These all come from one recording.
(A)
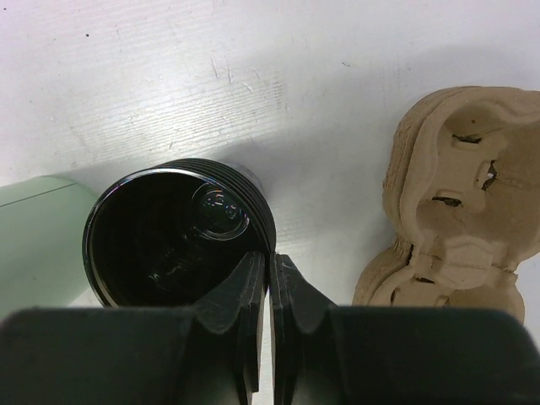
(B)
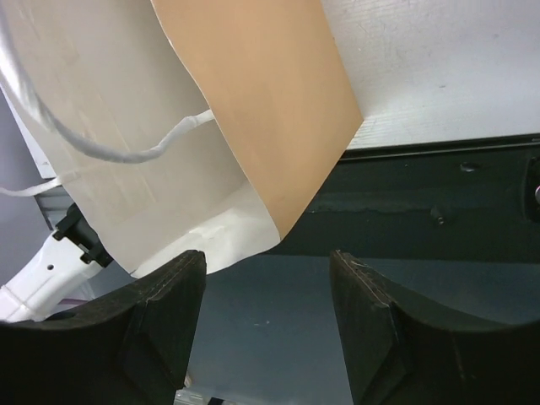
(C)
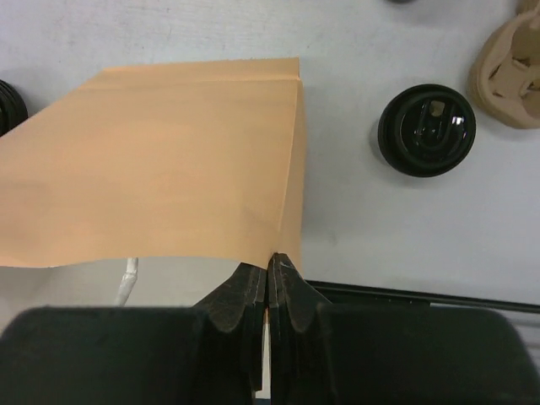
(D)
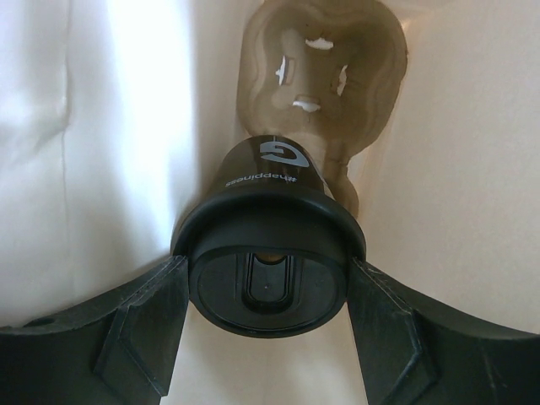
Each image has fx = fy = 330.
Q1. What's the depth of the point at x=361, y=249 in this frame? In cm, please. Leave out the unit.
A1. 13.6

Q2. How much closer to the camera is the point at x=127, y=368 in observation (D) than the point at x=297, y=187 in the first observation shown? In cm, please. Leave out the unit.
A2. 19.7

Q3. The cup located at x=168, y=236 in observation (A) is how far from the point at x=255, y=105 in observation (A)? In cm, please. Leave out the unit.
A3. 11.9

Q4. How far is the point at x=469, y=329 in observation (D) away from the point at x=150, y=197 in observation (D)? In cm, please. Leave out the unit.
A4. 11.4

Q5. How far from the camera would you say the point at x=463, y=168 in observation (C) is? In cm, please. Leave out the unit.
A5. 41.1

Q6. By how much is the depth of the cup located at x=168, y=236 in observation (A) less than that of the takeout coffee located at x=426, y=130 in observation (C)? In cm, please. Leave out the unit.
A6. 8.9

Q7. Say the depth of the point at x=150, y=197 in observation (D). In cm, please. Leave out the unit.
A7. 13.4

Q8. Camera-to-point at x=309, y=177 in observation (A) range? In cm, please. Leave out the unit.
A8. 27.1

